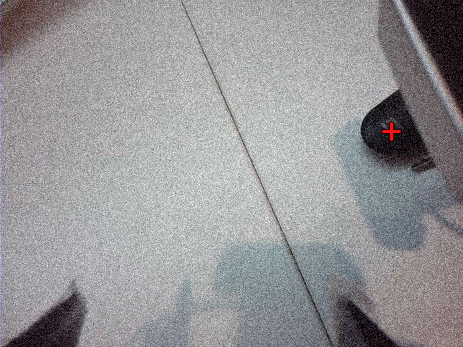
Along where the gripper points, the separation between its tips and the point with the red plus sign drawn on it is 11 cm.
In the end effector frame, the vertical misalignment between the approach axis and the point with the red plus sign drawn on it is 1 cm up.
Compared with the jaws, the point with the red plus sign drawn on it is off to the right.
